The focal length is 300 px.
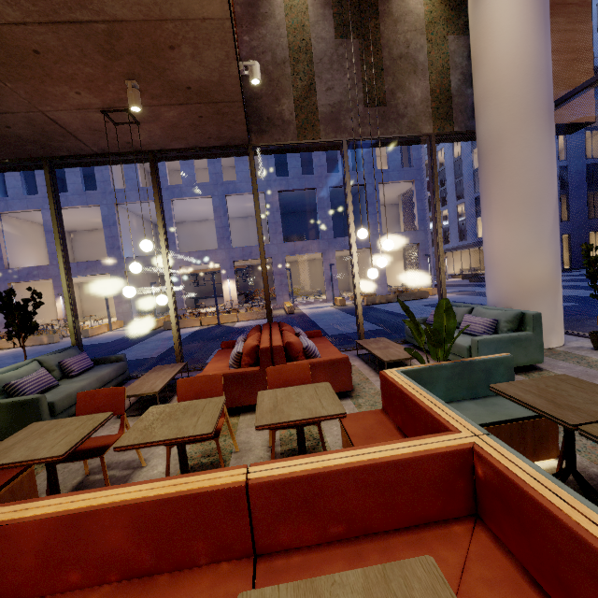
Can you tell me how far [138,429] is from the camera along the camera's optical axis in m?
2.15

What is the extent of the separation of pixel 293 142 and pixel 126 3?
3.72 metres

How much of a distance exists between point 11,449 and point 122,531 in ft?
4.49

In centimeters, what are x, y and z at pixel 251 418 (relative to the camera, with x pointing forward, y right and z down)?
(387, -61, 154)

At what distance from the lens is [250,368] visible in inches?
160

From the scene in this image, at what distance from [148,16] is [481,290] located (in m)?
22.7

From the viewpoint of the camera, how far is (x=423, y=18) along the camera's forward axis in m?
6.41

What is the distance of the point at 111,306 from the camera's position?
29.8 meters

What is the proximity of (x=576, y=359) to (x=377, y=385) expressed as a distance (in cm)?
324

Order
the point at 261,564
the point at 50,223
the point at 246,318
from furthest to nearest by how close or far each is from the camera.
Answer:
the point at 50,223, the point at 246,318, the point at 261,564

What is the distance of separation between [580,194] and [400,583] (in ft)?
139

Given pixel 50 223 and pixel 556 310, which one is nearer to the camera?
pixel 556 310

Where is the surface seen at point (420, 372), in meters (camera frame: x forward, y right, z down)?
(2.73, 1.11, 0.67)

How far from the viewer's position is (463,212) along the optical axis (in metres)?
52.2

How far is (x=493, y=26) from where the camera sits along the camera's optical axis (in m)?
5.26

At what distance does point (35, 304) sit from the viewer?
557cm

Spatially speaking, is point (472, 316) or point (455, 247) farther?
point (455, 247)

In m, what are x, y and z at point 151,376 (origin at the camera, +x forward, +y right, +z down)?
(5.17, -2.54, 1.33)

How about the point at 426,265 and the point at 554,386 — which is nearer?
the point at 554,386

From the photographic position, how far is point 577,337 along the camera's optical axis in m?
5.86

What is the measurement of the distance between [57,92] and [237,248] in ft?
62.0

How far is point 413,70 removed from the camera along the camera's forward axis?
254 inches

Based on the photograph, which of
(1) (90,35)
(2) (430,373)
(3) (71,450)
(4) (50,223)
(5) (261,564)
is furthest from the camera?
(4) (50,223)
